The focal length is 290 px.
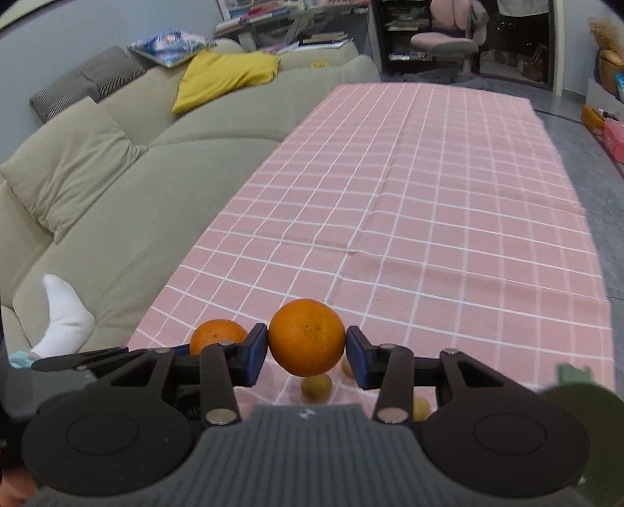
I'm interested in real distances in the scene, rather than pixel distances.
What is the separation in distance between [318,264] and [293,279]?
1.35 inches

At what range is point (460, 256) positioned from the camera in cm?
30.8

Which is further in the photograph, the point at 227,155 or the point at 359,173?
the point at 227,155

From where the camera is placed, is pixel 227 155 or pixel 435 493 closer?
pixel 435 493

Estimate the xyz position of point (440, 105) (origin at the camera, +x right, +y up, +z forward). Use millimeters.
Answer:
(328, 393, 598)

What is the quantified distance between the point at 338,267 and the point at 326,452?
0.299 metres

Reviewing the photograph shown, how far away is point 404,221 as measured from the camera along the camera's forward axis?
0.363 meters

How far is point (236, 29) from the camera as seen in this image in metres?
1.323

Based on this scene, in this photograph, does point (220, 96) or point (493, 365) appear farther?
point (220, 96)

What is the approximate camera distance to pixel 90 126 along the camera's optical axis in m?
0.691

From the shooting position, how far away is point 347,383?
0.249m

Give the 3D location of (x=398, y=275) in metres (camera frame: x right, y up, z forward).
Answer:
(0.099, -0.014, 0.312)

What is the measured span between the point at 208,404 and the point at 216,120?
37.12 inches

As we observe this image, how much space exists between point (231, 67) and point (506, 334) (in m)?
1.309

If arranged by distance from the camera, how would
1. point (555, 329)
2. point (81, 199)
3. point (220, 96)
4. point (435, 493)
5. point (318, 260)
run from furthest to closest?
point (220, 96) → point (81, 199) → point (318, 260) → point (555, 329) → point (435, 493)

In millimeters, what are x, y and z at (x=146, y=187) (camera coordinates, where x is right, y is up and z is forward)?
(-397, 186, 623)

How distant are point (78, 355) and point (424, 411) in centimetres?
26.3

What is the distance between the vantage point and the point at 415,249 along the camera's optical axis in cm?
33.1

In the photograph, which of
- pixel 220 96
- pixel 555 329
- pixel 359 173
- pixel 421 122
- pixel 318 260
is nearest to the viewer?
pixel 555 329

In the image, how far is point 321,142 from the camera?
0.564m

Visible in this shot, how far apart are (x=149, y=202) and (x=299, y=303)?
1.862ft

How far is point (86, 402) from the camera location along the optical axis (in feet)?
0.160

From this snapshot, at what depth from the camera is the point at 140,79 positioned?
92.0 centimetres
